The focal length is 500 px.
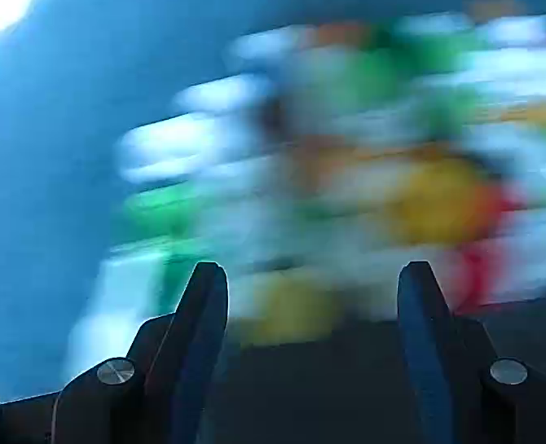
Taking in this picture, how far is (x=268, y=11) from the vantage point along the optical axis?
0.326 m

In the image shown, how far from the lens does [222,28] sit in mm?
317

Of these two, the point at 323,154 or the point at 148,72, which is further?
the point at 148,72

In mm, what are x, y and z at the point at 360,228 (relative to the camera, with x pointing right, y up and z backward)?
(38, -3, -215)

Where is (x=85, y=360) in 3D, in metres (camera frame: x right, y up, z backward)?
(-0.081, -0.061, -0.201)

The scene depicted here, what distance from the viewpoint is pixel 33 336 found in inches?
8.17

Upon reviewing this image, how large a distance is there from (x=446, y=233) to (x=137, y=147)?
0.161m

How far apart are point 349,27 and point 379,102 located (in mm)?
71

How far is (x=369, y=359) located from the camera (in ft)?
0.657

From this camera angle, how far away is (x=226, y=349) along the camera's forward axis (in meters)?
0.205

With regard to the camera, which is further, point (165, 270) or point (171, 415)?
point (165, 270)

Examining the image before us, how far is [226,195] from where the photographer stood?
0.716ft

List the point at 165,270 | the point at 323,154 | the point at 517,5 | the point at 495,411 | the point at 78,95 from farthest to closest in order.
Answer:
the point at 517,5, the point at 78,95, the point at 323,154, the point at 165,270, the point at 495,411

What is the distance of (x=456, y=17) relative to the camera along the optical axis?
0.324 meters

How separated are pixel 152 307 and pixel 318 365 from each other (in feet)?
0.237

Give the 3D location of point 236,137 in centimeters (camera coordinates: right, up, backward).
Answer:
(-1.8, 4.1, -24.1)

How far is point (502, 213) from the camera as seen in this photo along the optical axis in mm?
210

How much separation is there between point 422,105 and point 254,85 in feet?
0.295

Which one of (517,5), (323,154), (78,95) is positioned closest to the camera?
(323,154)

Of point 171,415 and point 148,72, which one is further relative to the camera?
point 148,72

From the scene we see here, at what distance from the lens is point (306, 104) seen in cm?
24.6

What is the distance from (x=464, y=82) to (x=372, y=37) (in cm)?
6.0

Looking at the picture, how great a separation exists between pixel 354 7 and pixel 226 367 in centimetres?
25.9
